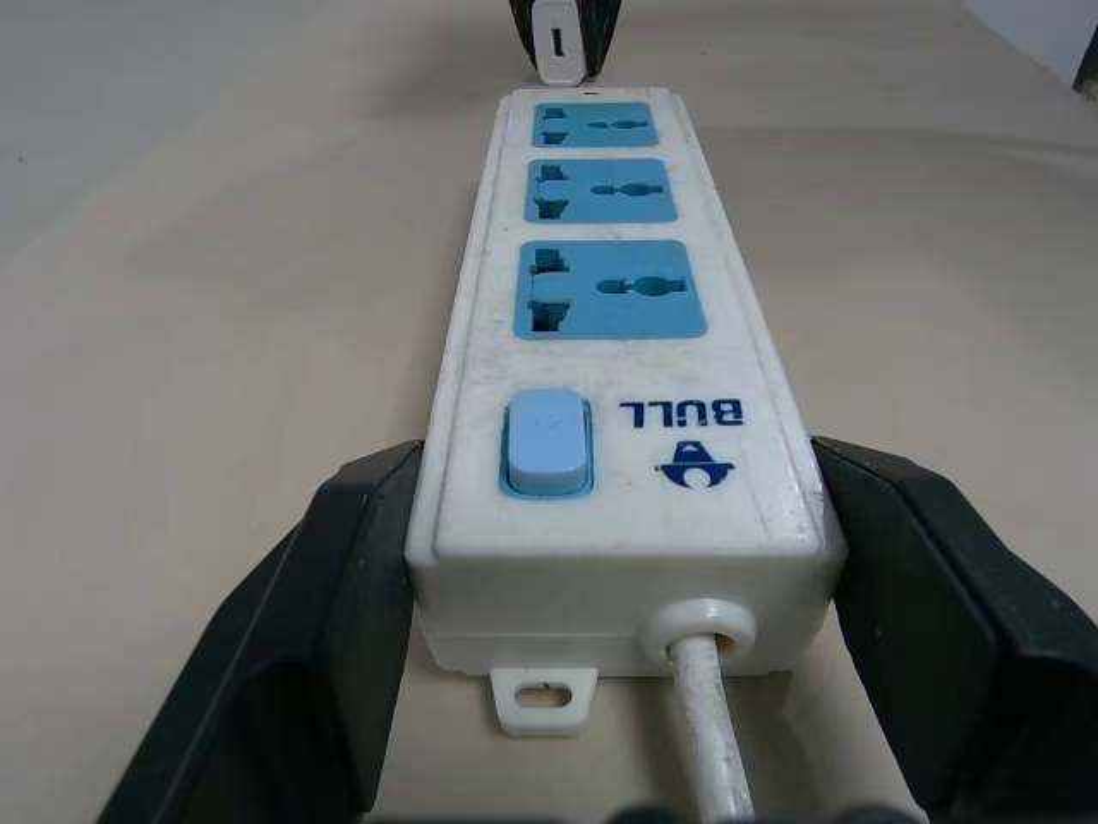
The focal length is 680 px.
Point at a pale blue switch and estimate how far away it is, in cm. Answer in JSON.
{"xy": [544, 442], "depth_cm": 8.7}
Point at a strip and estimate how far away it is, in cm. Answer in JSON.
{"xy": [625, 327], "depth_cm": 11.1}
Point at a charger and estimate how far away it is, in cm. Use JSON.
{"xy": [563, 43], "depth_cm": 20.9}
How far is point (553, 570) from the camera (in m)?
0.08
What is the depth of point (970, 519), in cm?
6.8
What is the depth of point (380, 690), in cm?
7.3
